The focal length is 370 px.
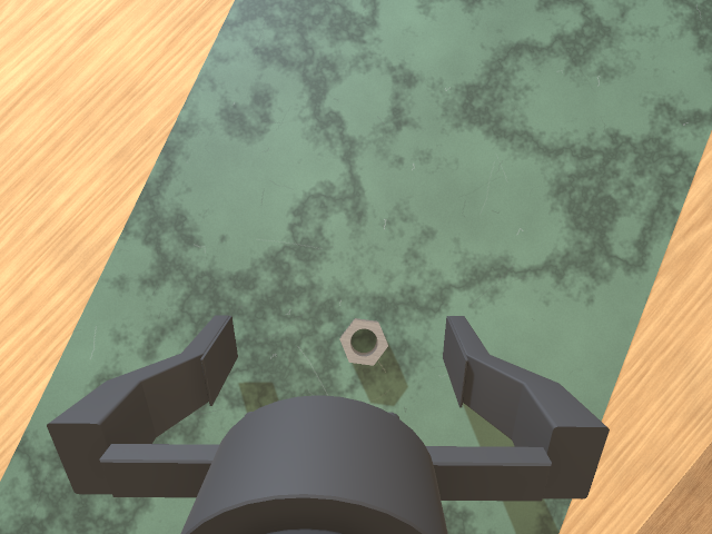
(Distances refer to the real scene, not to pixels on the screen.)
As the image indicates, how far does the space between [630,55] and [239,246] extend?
0.22 m

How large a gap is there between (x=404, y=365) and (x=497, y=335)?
0.05 meters

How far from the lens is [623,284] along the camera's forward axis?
0.18 metres

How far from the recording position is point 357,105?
18.4cm

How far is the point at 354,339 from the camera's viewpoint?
176 mm

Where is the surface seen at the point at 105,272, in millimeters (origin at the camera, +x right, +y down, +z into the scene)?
(-122, 2, 178)

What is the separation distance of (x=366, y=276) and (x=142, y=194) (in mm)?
117

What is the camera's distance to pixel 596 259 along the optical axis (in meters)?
0.18

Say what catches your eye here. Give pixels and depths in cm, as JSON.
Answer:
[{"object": "nut", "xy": [364, 356], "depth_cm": 16.5}]

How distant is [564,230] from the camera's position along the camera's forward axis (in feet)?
0.59

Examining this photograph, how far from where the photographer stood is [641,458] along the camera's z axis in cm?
17.3

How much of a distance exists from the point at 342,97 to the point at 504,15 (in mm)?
94

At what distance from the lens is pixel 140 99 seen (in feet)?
0.60

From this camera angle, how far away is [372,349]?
0.17 meters

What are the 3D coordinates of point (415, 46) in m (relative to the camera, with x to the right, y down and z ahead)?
(0.030, -0.112, 0.186)
